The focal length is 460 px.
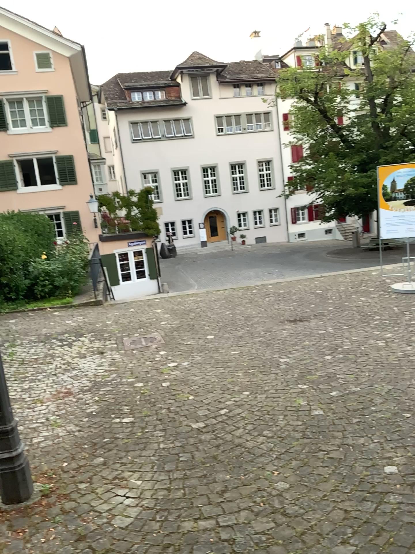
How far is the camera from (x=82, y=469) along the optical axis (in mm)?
3191

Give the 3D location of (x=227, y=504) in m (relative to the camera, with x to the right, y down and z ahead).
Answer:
(0.11, 1.31, 2.64)

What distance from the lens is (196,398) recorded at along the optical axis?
4.32 m

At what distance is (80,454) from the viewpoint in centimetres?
343

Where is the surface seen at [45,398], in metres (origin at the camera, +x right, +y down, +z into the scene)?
(-1.69, 1.27, 4.78)

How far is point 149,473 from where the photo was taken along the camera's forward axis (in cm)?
305

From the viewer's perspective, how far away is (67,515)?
105 inches

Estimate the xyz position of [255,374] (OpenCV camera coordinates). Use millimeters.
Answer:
(486, 1028, 4801)

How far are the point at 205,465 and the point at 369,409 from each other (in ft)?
4.66

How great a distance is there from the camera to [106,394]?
4.72 m

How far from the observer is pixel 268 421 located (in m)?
3.65

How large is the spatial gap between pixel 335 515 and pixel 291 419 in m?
1.21

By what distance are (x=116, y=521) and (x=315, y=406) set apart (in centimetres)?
190

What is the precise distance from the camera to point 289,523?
2.42m

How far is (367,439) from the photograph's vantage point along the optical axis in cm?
317
